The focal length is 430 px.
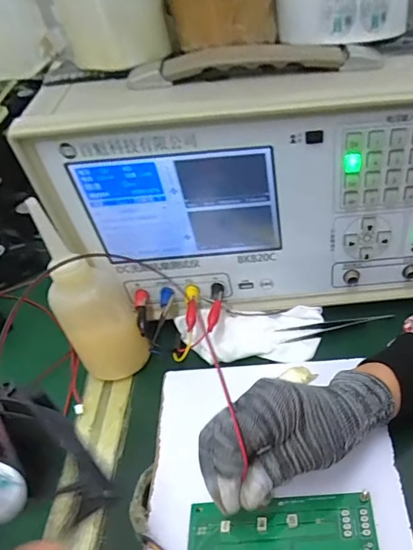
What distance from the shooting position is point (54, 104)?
1.434 ft

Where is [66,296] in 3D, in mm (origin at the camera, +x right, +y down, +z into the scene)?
(-107, 26, 390)

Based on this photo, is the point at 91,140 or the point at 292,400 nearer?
the point at 292,400

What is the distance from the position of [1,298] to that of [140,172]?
11.12 inches

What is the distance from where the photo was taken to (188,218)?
1.342 feet

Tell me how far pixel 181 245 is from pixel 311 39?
0.634ft

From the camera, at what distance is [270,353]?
414mm

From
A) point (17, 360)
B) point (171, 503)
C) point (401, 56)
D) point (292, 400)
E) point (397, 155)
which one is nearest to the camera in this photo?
point (292, 400)

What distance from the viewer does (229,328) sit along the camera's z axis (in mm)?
434

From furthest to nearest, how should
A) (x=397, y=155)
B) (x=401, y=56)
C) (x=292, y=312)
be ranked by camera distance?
(x=292, y=312)
(x=401, y=56)
(x=397, y=155)

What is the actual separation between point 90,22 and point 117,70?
3.2 centimetres

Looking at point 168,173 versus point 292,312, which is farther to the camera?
point 292,312

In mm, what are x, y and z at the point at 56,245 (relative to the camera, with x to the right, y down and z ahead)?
(-107, -13, 381)

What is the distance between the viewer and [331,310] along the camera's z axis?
43.3 cm

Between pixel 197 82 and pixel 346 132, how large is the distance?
0.123m

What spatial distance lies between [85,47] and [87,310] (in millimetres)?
205

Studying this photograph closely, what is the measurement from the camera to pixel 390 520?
0.840ft

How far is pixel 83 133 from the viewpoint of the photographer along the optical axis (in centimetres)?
37.8

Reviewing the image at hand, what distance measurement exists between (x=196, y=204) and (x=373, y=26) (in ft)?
0.633

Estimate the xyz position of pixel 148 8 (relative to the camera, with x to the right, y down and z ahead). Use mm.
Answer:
(-33, -187, 417)

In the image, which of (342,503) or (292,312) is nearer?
(342,503)

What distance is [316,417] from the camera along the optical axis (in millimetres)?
253

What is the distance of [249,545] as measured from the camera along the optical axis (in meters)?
0.263
